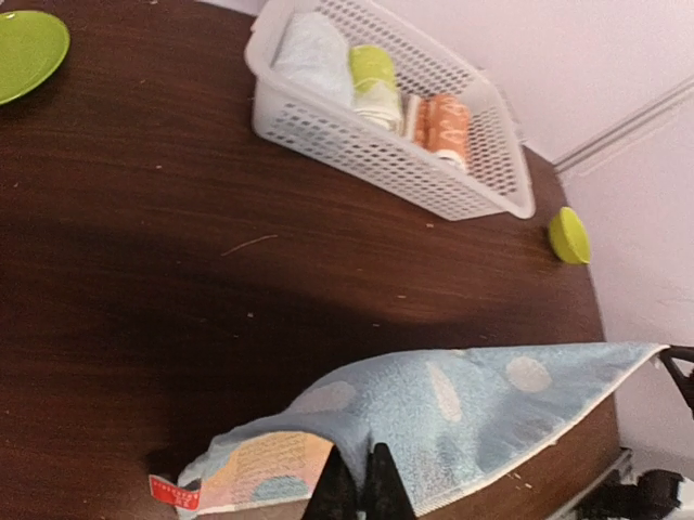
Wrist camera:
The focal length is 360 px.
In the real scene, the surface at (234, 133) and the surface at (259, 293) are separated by 16.4cm, point to point.
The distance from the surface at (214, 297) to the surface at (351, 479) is 22.5cm.
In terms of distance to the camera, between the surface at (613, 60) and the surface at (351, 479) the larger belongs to the surface at (613, 60).
